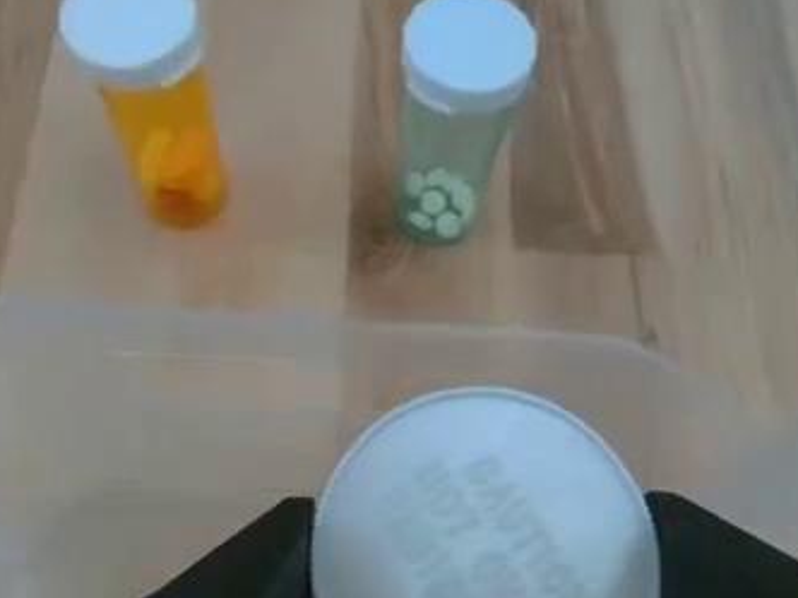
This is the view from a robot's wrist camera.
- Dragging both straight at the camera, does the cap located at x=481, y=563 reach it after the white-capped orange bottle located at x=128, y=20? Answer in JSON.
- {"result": "no"}
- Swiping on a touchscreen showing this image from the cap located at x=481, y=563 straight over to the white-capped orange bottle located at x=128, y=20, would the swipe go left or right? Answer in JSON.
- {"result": "left"}
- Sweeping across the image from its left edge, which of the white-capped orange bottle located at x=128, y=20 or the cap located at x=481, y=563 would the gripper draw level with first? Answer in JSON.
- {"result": "the white-capped orange bottle"}
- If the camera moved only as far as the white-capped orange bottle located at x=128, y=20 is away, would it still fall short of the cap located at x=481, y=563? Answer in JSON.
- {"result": "no"}
